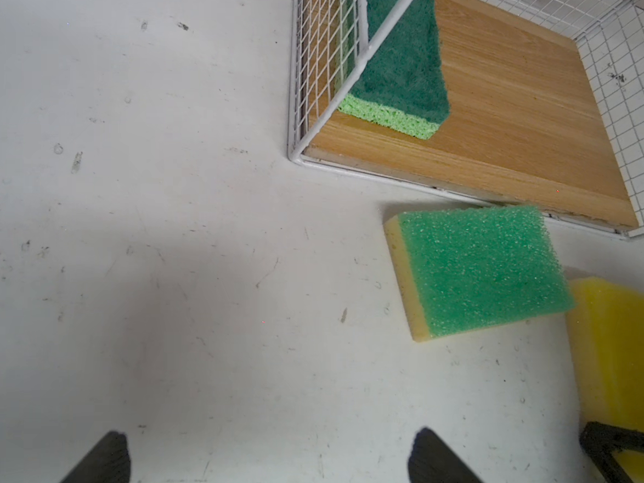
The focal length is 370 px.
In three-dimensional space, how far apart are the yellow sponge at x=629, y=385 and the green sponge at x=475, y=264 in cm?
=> 12.0 cm
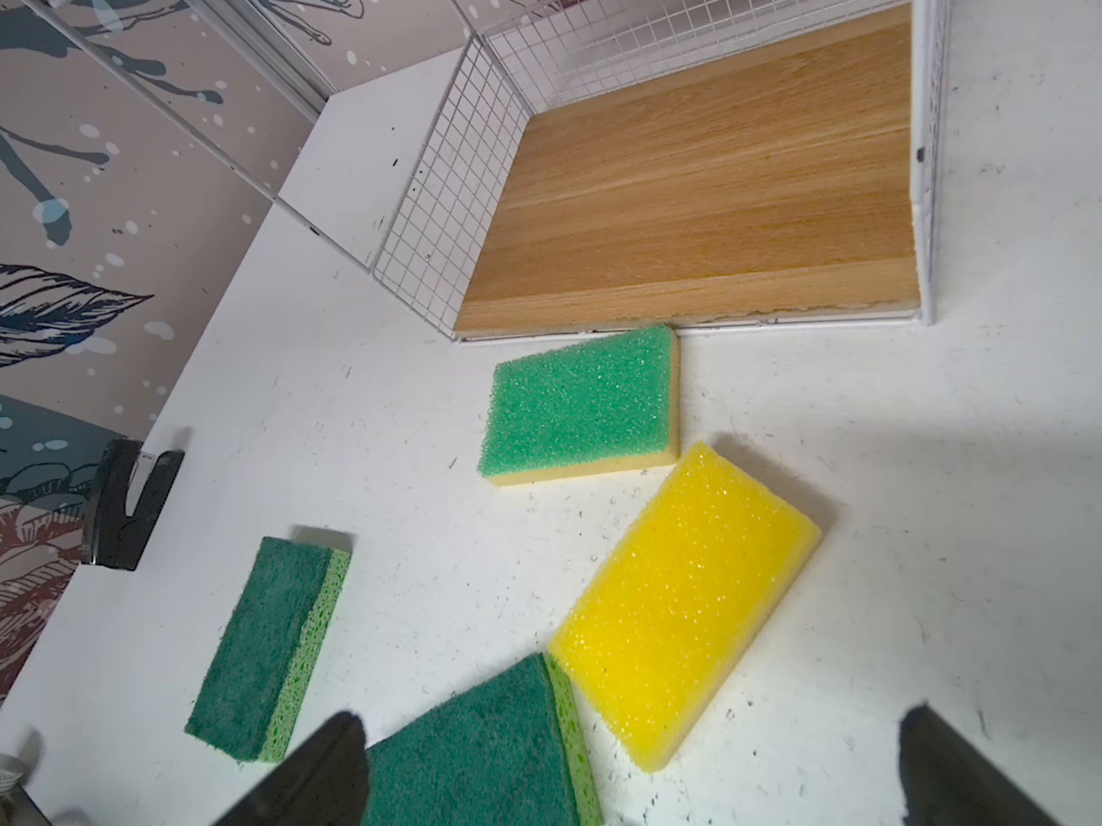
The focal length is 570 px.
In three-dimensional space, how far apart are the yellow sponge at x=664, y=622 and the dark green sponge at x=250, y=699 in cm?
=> 26.6 cm
